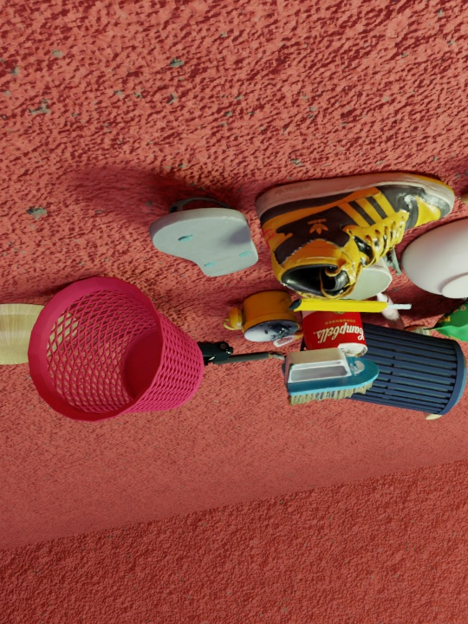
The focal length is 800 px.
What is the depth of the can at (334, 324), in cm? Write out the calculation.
Edge pixels: (293, 303), (367, 350)
Actual span across the view ~ 12.5 cm
Span in pixels = sqrt((367 - 293)**2 + (350 - 303)**2) = 88 px
Distance from the camera = focal length * actual span / span in pixels = 800 * 12.5 / 88 = 113.6 cm
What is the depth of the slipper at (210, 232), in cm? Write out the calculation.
Edge pixels: (163, 215), (255, 263)
Actual span across the view ~ 11.9 cm
Span in pixels = sqrt((255 - 163)**2 + (263 - 215)**2) = 104 px
Distance from the camera = focal length * actual span / span in pixels = 800 * 11.9 / 104 = 91.5 cm
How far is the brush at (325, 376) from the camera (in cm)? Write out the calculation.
Edge pixels: (284, 380), (379, 369)
Actual span across the view ~ 13.1 cm
Span in pixels = sqrt((379 - 284)**2 + (380 - 369)**2) = 96 px
Distance from the camera = focal length * actual span / span in pixels = 800 * 13.1 / 96 = 109.2 cm
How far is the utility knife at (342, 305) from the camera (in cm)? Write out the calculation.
Edge pixels: (291, 304), (410, 308)
Actual span across the view ~ 16.2 cm
Span in pixels = sqrt((410 - 291)**2 + (308 - 304)**2) = 119 px
Distance from the camera = focal length * actual span / span in pixels = 800 * 16.2 / 119 = 108.9 cm
